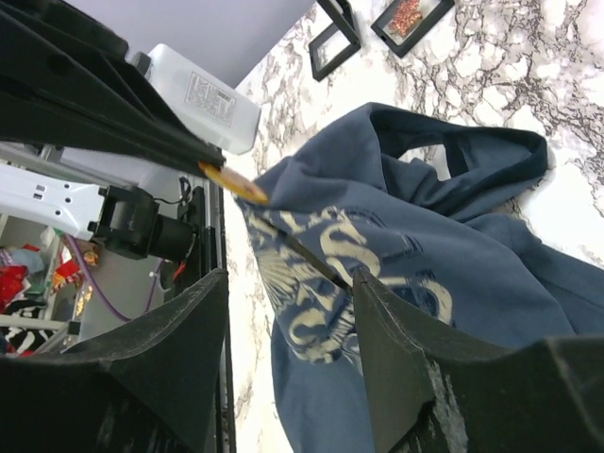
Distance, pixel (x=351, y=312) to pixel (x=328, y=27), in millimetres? 406 millimetres.
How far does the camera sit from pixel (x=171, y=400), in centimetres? 8.5 centimetres.
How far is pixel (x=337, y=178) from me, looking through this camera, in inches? 8.6 inches.
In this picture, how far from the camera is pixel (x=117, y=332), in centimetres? 8.6 centimetres.
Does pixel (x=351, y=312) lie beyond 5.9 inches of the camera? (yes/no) Yes.
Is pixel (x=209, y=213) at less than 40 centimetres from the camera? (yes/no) No.
